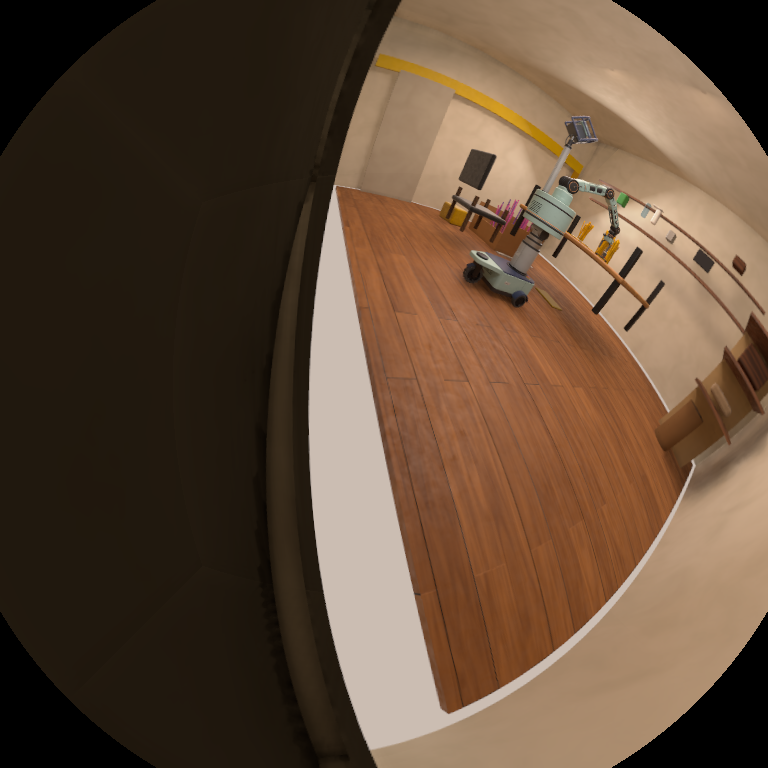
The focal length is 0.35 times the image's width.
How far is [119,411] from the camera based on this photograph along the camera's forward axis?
0.07 meters

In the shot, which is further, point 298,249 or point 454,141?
point 454,141

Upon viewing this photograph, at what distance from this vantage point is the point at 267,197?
348 millimetres

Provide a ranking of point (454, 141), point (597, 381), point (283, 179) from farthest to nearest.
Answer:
1. point (454, 141)
2. point (597, 381)
3. point (283, 179)

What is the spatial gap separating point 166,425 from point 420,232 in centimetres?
282.7

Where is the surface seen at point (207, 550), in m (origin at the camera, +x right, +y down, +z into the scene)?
(-0.142, 0.134, 0.155)

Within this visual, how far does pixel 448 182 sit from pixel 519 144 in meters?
1.51

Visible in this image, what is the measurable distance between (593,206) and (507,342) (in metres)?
4.53

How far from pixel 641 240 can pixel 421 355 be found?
454.5 cm

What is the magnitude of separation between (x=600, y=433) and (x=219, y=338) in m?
1.85

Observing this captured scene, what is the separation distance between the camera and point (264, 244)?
16.84 inches

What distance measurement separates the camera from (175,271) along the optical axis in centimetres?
11.4

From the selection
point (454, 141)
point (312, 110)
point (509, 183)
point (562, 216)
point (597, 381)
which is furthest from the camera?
point (509, 183)

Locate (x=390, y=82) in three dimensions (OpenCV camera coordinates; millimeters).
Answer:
(86, -3994, 1928)

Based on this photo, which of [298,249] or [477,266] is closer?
[298,249]

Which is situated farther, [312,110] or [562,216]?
[562,216]

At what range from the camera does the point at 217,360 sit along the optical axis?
22.9 centimetres

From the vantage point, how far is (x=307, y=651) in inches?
15.78

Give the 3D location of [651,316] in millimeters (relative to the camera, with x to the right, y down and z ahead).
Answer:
(3937, -993, 2462)

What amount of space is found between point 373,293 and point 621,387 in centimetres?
236.9

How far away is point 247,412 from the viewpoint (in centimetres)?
41.4

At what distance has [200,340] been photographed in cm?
17.6

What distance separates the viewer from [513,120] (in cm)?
229.9
